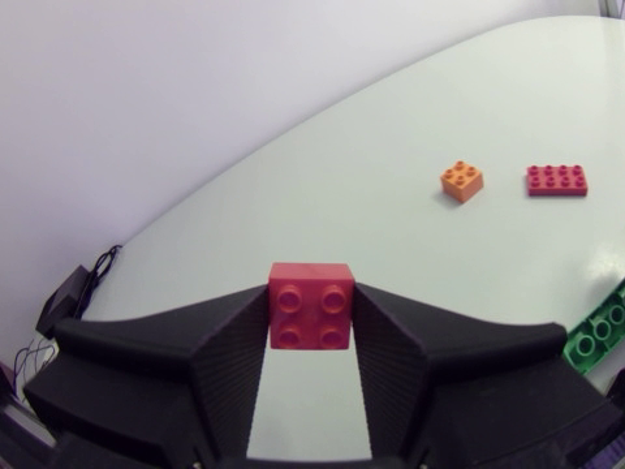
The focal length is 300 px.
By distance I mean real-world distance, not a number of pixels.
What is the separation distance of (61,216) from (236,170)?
510 mm

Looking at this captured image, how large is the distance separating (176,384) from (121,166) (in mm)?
675

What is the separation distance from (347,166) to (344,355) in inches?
10.10

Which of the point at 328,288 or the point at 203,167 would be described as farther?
the point at 203,167

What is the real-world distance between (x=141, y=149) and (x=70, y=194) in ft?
0.800

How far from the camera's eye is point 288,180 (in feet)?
1.455

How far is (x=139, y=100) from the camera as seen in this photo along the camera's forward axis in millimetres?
483

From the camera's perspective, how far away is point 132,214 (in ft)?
2.059

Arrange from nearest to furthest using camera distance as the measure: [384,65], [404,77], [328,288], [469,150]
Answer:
[328,288] → [469,150] → [404,77] → [384,65]

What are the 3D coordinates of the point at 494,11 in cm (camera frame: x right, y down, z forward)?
(49.4, -58.2, 50.6)

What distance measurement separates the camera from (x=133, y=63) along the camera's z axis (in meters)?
0.431

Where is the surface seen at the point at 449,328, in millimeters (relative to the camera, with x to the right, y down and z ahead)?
(28, 19, 53)

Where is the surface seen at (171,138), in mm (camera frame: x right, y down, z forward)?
(-300, -198, 551)

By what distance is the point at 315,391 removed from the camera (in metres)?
0.204

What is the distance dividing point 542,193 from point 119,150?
724 millimetres

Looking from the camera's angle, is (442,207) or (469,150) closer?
(442,207)

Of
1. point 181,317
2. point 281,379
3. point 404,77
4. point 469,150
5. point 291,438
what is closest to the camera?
point 181,317

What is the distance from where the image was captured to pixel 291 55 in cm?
51.3

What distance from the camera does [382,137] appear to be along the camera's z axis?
40.0 cm

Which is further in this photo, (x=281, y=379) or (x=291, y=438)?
(x=281, y=379)

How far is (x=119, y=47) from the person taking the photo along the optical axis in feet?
1.312

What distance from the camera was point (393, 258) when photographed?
0.255 metres

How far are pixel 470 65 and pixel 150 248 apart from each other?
2.382ft
